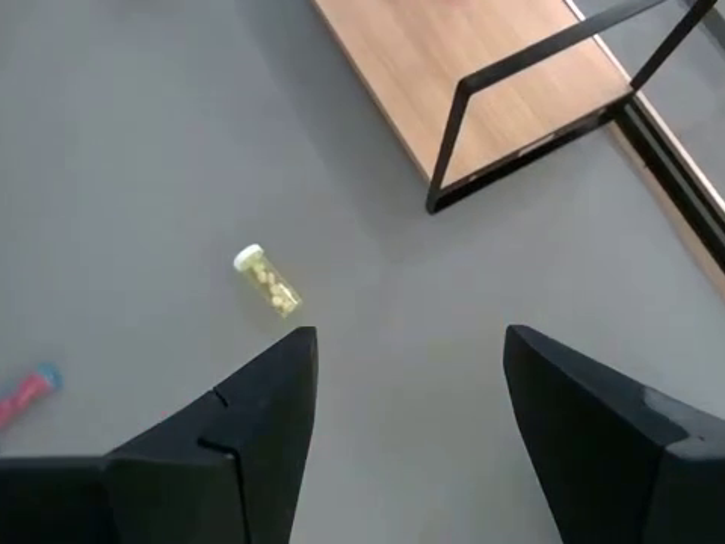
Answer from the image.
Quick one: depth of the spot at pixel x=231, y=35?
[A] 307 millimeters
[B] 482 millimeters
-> B
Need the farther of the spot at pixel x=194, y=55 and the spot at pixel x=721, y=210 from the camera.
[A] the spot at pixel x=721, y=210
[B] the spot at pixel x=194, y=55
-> B
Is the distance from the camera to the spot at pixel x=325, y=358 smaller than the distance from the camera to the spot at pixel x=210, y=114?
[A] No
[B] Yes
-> B
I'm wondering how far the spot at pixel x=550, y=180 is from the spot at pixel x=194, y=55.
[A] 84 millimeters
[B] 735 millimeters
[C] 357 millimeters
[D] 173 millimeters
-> C
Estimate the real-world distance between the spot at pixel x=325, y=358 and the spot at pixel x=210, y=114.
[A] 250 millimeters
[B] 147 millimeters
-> A
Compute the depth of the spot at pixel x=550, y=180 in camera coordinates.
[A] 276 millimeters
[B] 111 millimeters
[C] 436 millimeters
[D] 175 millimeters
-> C
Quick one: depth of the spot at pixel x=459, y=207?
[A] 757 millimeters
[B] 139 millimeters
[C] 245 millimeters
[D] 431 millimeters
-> D
